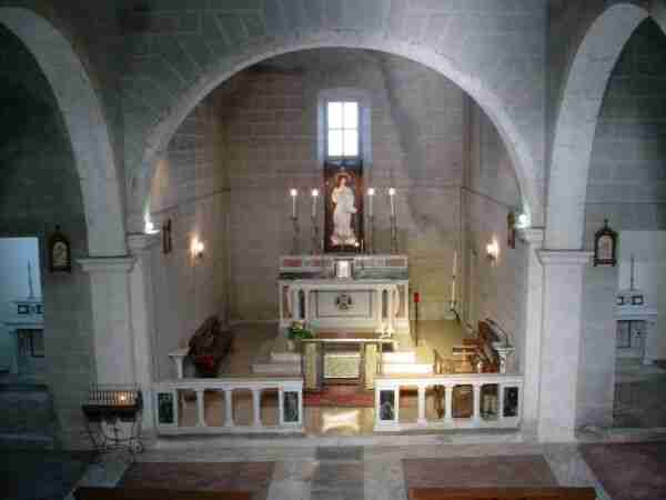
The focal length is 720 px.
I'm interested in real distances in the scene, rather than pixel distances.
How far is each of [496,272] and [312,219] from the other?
5089mm

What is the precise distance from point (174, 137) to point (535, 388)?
6102mm

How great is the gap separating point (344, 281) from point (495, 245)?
2704 millimetres

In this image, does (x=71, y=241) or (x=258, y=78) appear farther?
(x=258, y=78)

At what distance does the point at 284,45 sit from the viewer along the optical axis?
794cm

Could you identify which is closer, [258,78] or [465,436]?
[465,436]

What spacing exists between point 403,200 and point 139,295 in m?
7.59

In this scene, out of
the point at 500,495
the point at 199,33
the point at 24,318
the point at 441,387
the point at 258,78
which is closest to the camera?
the point at 500,495

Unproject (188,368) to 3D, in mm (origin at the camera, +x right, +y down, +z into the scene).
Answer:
(-2223, 1815, 11016)

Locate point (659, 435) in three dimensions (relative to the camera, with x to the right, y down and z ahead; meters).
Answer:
(4.10, 2.32, 9.01)

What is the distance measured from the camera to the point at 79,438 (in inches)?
354

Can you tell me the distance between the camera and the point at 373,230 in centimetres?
1509

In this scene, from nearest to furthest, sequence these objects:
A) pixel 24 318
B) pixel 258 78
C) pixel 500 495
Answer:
pixel 500 495
pixel 24 318
pixel 258 78

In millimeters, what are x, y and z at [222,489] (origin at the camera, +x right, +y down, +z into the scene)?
(-1219, 2641, 7922)

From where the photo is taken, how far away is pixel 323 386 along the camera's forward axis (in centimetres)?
1073

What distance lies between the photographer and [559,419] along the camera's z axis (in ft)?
29.4

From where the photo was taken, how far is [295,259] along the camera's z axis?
13258 mm

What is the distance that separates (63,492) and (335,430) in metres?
3.33

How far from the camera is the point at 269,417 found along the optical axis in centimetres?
977

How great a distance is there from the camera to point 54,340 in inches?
350

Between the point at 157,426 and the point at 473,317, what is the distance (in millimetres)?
6490

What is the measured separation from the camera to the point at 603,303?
351 inches

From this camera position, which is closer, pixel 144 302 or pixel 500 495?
pixel 500 495
